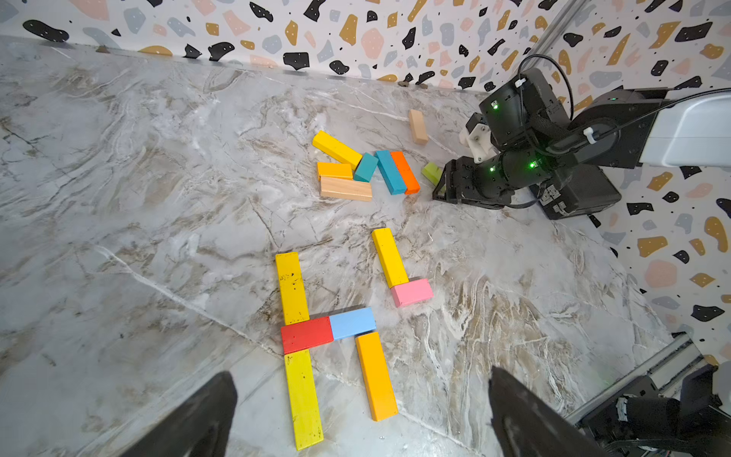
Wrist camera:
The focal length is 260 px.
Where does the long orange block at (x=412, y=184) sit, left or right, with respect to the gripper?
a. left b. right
b
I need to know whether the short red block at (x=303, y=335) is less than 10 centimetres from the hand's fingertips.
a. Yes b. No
b
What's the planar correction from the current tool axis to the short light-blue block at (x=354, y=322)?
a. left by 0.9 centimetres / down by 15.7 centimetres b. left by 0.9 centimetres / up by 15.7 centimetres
a
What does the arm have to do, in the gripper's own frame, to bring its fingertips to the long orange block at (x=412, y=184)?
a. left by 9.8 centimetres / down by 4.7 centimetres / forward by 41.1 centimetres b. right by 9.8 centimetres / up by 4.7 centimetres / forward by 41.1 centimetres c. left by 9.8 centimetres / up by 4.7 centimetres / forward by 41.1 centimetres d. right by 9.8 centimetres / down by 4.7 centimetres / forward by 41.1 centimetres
d
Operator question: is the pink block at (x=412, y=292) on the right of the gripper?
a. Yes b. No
a
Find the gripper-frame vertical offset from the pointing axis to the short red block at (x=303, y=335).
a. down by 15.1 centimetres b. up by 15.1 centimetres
a
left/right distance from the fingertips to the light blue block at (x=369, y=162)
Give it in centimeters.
Right by 1.6 centimetres.
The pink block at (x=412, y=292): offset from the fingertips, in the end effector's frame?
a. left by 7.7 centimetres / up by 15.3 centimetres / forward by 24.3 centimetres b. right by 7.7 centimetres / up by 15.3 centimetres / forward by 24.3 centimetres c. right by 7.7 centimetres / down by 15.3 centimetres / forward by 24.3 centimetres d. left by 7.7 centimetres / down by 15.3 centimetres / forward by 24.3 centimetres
c
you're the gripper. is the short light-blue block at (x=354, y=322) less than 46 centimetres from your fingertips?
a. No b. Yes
b
